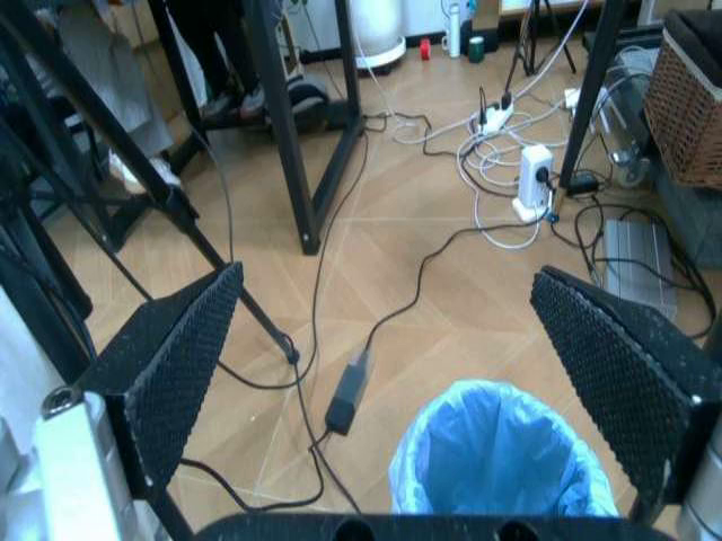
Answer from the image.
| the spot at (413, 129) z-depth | 1.706m. |
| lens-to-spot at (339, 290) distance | 1.107m. |
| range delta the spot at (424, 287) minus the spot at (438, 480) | 0.470m. |
